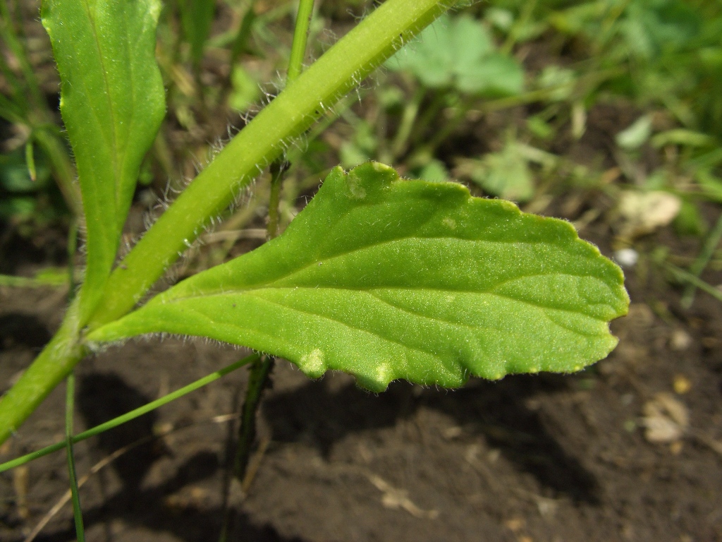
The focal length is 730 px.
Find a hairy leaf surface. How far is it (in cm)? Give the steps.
Pixel: (402, 289)
Edge pixels: (92, 336), (622, 285)
Span in pixels = √((622 − 92)² + (336 − 285)²) = 532 px
True span ≈ 4.9 cm
Distance from the camera = focal length × true span ÷ span in pixels = 730 × 4.9 ÷ 532 = 6.7 cm
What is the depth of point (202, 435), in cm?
9.9
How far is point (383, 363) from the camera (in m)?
0.067
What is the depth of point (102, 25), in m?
0.070
